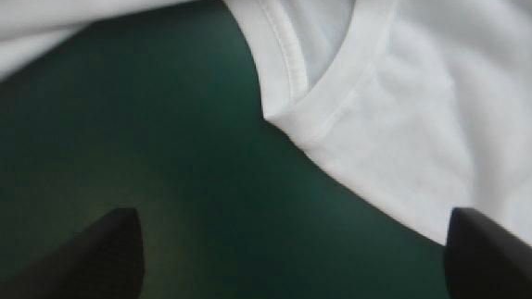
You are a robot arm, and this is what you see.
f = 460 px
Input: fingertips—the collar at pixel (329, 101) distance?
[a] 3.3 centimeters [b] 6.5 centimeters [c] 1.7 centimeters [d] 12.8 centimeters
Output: d
